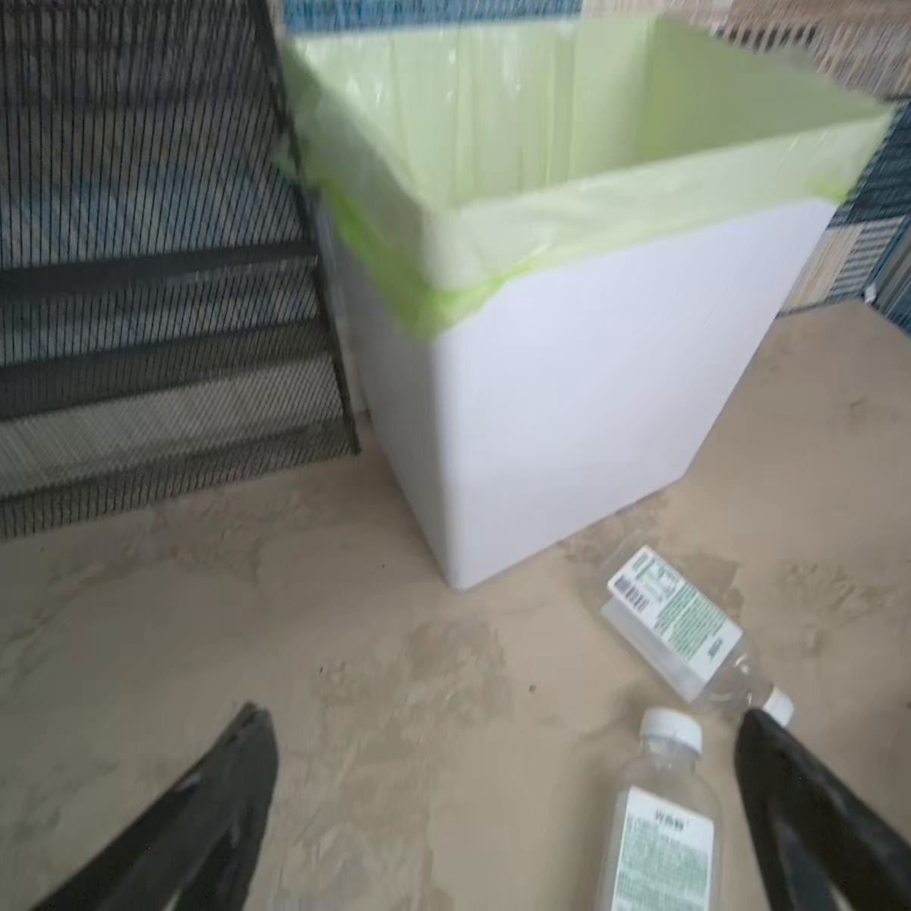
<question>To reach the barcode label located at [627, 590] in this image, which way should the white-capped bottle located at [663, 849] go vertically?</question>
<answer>up</answer>
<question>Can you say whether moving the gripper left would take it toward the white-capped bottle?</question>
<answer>no</answer>
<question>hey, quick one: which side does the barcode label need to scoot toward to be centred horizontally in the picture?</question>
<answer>left</answer>
